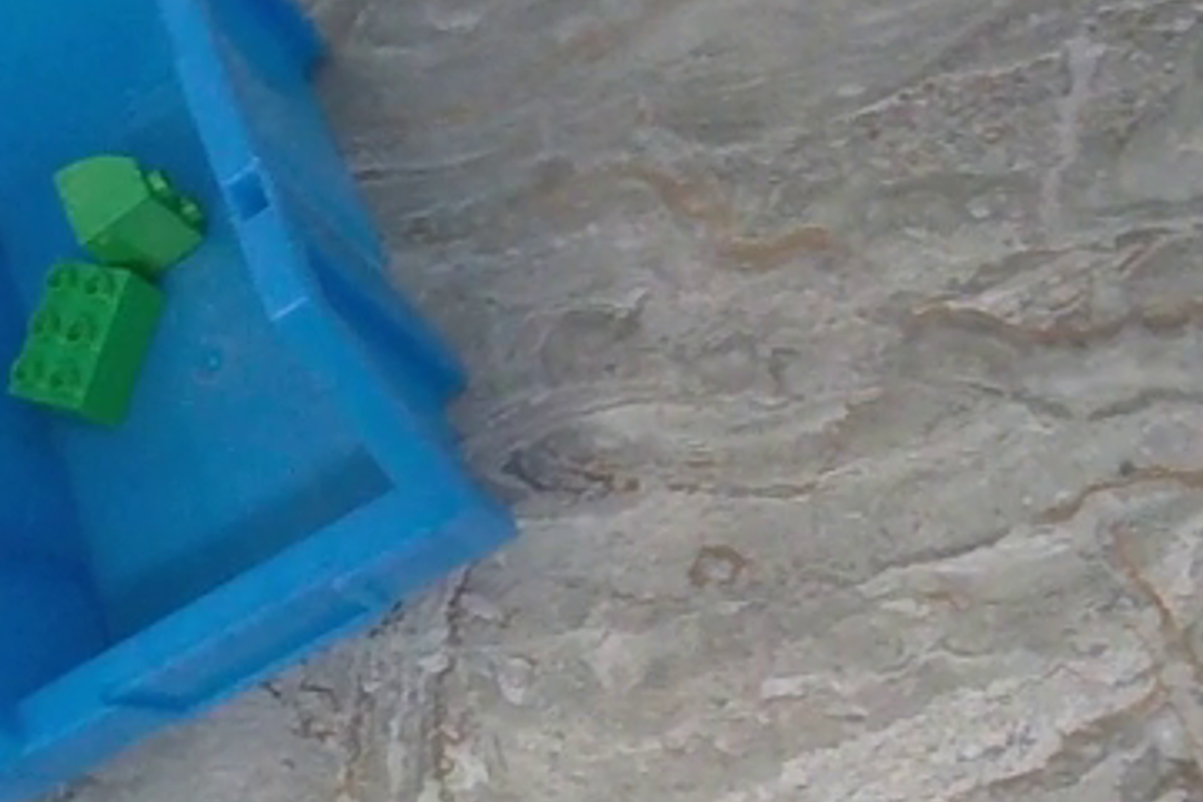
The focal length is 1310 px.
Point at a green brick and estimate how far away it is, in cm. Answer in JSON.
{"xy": [95, 322], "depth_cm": 41.4}
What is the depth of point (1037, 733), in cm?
30.7
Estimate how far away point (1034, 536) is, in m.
0.32
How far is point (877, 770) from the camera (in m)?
0.32
